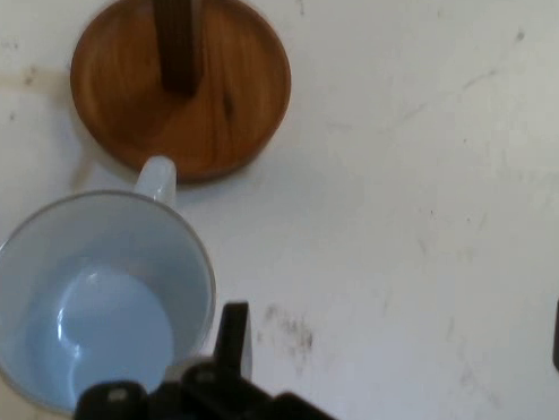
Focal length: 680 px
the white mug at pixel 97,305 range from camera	16.2 in.
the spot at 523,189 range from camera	18.6 in.
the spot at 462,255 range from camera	17.7 in.
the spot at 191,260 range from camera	14.1 in.
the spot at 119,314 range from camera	16.2 in.
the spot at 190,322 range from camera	15.3 in.
